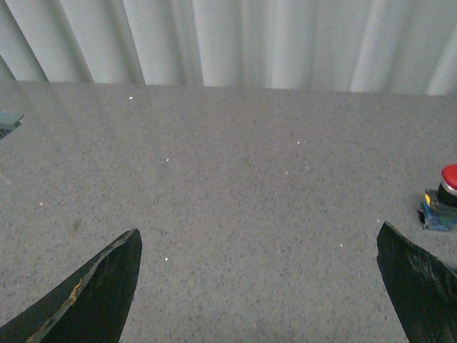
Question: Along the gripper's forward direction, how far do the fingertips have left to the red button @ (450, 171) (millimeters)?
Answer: 174 millimeters

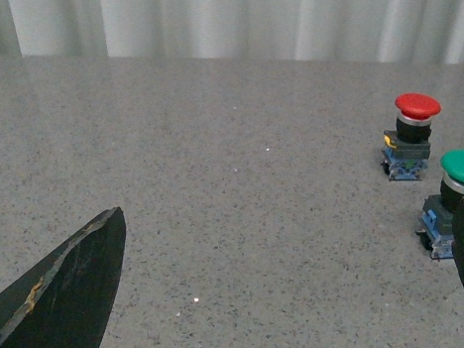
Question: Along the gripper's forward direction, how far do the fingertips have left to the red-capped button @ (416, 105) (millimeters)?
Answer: 228 millimeters

